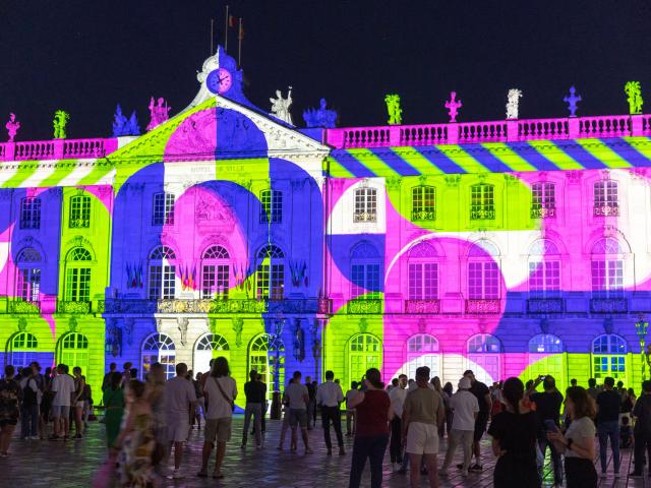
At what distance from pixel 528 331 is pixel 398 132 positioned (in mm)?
9707

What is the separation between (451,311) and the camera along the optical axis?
41688mm

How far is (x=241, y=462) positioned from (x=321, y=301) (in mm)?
22907

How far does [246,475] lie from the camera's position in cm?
1727

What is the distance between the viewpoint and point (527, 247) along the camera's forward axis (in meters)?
41.5

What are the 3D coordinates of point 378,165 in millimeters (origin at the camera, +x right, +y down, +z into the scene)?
(2199, -3246, 43375)

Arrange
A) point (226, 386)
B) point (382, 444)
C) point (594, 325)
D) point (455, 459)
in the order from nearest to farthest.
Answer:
point (382, 444) → point (226, 386) → point (455, 459) → point (594, 325)

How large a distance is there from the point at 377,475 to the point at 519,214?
29382 mm

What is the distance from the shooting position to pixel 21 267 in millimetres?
45938

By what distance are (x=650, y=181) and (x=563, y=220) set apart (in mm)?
3633

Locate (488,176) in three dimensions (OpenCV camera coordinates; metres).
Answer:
(6.57, -2.72, 42.41)

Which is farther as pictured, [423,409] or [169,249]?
[169,249]

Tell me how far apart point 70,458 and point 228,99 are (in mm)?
26051

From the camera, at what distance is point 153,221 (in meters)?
44.8

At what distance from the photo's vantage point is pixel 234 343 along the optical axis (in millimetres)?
42938

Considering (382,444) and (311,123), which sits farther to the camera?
(311,123)

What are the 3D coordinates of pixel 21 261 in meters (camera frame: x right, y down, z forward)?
(-13.25, 0.78, 45.97)

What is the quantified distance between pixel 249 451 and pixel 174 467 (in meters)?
4.38

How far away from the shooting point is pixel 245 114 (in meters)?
43.8

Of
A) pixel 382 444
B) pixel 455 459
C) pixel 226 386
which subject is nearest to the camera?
pixel 382 444

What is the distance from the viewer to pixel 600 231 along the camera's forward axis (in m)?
41.1

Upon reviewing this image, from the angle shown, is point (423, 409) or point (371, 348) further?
point (371, 348)

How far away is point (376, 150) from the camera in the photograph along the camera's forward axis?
43.3 meters
